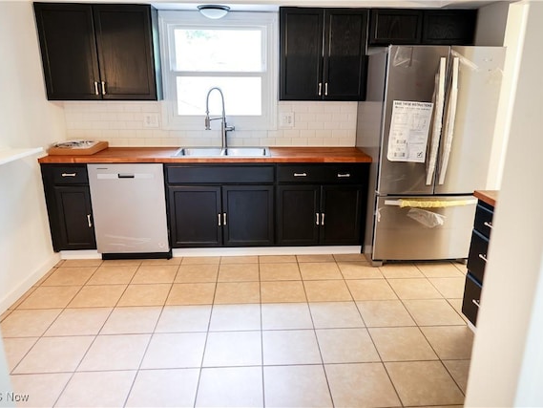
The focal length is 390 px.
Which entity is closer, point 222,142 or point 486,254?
point 486,254

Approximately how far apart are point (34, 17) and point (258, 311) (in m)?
2.77

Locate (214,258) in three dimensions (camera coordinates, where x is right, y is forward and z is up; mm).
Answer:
(-497, 3448, -474)

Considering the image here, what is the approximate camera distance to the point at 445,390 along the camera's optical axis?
6.28 ft

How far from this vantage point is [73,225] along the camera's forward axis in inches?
129

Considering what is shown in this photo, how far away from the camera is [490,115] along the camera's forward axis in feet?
9.55

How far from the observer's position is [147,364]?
6.91 feet

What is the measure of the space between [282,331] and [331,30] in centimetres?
235

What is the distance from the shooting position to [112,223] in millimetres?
3264

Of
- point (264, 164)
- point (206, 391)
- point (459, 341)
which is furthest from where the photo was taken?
point (264, 164)

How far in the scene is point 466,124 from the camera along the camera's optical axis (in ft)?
9.58

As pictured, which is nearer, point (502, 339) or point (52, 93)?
point (502, 339)

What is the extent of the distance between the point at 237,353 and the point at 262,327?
0.29m

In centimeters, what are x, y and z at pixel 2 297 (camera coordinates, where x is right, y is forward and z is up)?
(-177, 264, -62)

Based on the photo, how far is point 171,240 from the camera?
3.37 m

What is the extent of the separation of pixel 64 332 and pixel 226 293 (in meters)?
1.03

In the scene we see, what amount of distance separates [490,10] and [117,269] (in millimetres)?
3593

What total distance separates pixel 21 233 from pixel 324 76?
262cm

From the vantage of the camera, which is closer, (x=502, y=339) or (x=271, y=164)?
(x=502, y=339)

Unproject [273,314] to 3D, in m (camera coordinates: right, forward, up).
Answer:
(0.01, 2.57, -0.72)

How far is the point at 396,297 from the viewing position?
2781mm

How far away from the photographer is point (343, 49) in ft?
10.6

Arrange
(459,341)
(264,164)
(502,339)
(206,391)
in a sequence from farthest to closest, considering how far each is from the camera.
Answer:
(264,164) > (459,341) > (206,391) > (502,339)
